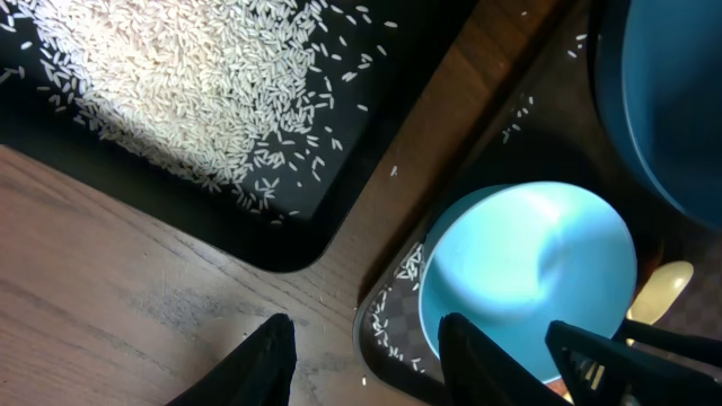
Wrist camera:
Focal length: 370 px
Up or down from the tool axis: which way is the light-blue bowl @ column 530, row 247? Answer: down
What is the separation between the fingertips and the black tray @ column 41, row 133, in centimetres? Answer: 19.1
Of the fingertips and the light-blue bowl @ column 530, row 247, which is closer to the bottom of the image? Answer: the fingertips
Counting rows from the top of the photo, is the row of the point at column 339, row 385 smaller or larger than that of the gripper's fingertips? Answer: larger
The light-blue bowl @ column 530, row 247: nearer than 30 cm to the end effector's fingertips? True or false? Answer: true
